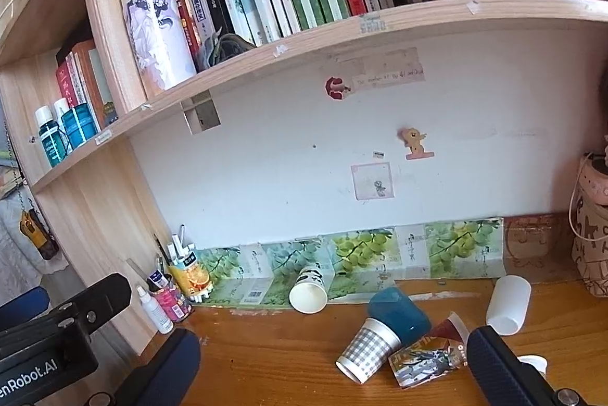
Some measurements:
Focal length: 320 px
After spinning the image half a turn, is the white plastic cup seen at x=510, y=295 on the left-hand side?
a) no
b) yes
b
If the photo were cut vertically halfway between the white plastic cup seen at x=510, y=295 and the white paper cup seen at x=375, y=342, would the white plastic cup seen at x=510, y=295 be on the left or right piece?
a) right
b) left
a
